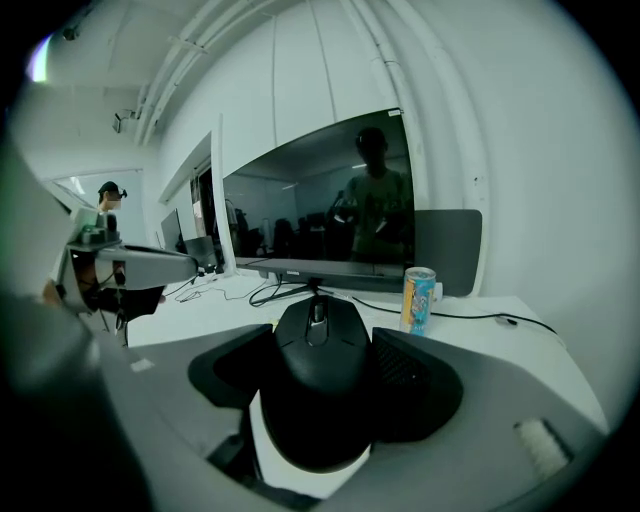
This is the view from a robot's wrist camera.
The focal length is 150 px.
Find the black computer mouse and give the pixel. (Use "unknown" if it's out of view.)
<321, 385>

